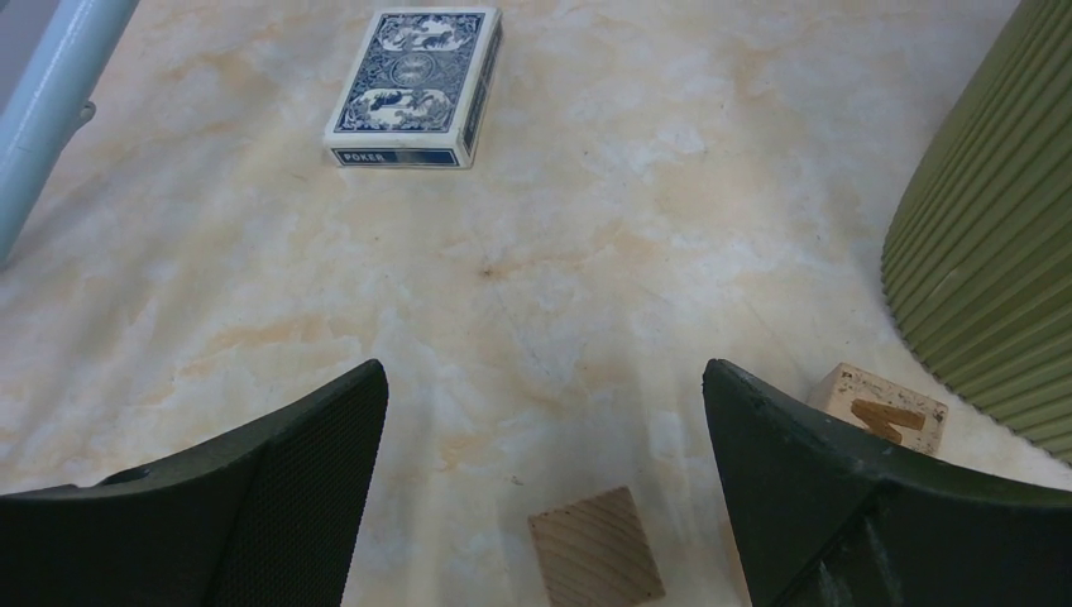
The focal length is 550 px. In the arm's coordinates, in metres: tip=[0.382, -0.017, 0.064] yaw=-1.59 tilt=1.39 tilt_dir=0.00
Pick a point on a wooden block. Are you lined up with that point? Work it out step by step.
Wooden block: pixel (594, 557)
Going straight down, the gripper lands at: (563, 427)
Error right in the image ≈ 0.011 m
Error up in the image ≈ -0.044 m
Image right, in the arm's axes = (cos(yaw), sin(yaw)) = (cos(-1.59), sin(-1.59)) = (-0.019, -1.000)
Image up, in the arm's axes = (-sin(yaw), cos(yaw)) = (1.000, -0.019)
Move = error right × image right + error up × image up = 0.011 × (-0.019, -1.000) + (-0.044) × (1.000, -0.019) = (-0.044, -0.010) m
Goal = tip + move = (0.382, -0.017) + (-0.044, -0.010) = (0.338, -0.027) m
Length of the move = √((-0.044)² + (-0.010)²) = 0.045 m
Lined up (within 0.02 m)? 0.045 ≥ 0.02, so no
